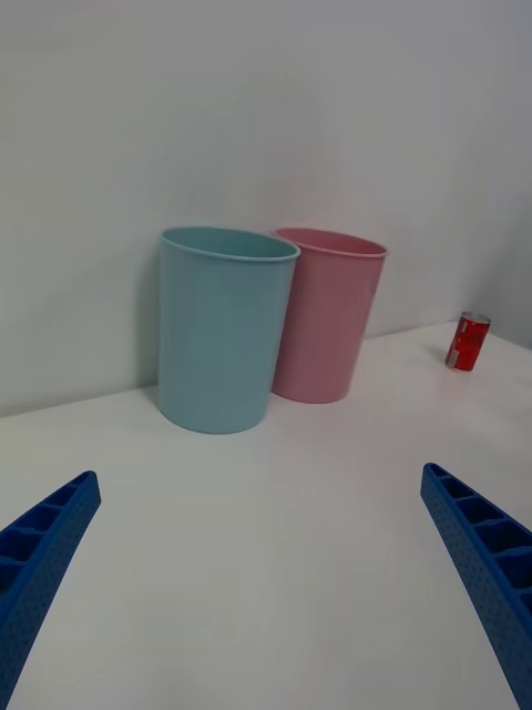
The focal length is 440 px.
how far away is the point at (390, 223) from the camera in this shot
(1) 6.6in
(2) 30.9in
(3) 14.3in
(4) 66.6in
2

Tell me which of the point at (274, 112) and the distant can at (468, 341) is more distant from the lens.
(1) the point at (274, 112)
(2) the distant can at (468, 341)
2

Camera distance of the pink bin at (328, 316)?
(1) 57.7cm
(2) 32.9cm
1

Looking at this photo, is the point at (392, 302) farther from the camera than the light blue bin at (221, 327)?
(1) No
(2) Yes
2

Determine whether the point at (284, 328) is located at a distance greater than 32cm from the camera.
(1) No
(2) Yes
2

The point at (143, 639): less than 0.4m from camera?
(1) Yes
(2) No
1

